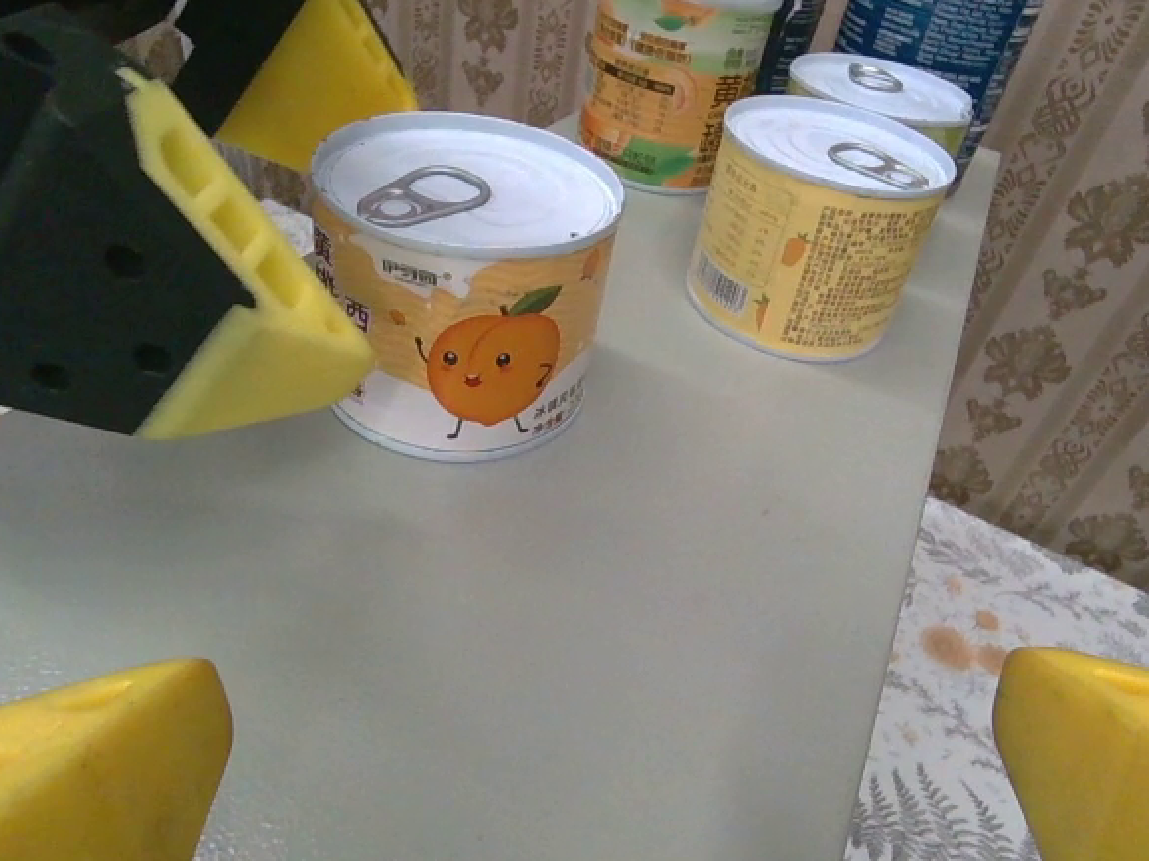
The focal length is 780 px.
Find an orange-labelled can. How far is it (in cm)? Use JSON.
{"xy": [469, 280], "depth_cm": 16.3}
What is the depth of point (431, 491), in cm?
18.9
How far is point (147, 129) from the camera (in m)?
0.115
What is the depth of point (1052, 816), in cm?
8.3
